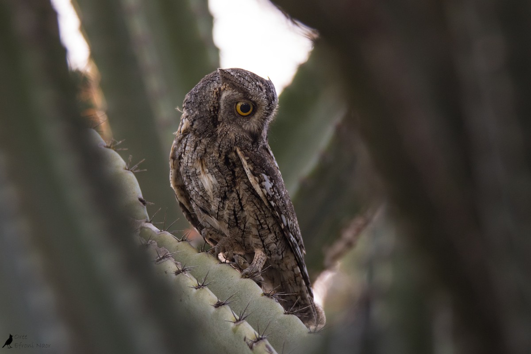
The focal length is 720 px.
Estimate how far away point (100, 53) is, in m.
0.536
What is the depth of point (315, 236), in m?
0.606
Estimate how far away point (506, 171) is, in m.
0.244
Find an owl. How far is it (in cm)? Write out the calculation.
Pixel: (240, 185)
Edges: (204, 79), (310, 327)
Size in pixels = sqrt((310 - 204)**2 + (327 - 79)**2) = 270 px
Real size ~ 18.5 cm
Depth = focal length * real size / size in pixels = 720 * 18.5 / 270 = 49.3 cm
